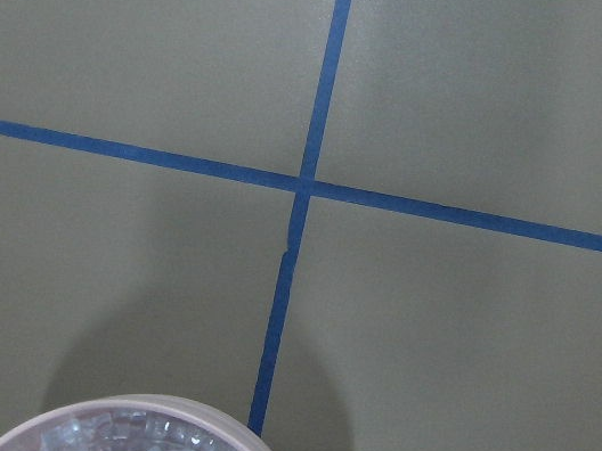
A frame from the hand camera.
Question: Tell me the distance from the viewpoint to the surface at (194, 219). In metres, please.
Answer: That's 0.352 m.

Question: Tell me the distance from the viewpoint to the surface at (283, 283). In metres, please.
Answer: That's 0.346 m.

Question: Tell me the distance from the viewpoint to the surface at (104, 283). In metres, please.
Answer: That's 0.356 m.

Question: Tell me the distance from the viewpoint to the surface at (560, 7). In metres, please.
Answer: That's 0.336 m.

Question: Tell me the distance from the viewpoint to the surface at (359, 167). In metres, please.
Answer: That's 0.344 m.

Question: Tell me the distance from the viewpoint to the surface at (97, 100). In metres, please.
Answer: That's 0.360 m.

